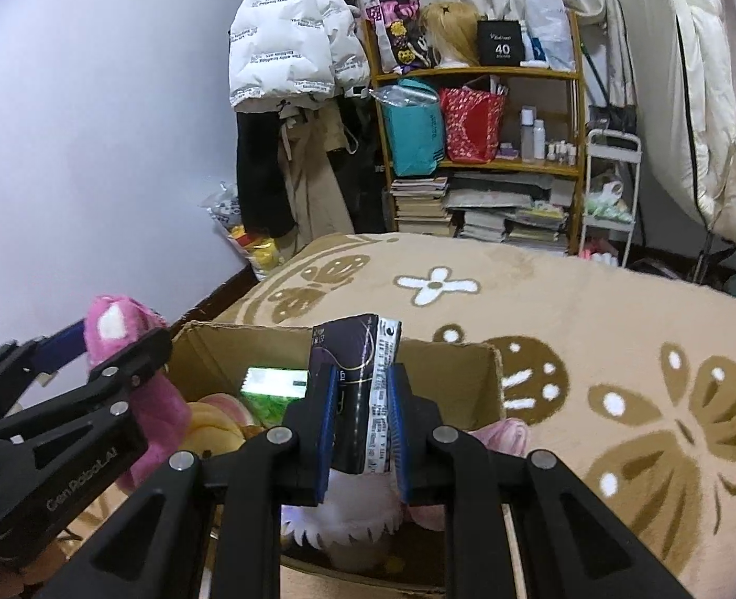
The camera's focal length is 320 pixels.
distance the point at (390,224) to the point at (629,327) (millimeters) ... 991
the point at (523,330) distance from viewpoint (millimeters) ... 332
the point at (342,431) distance from lens (millimeters) ... 112
the point at (155,197) observed depth (millimeters) ... 900
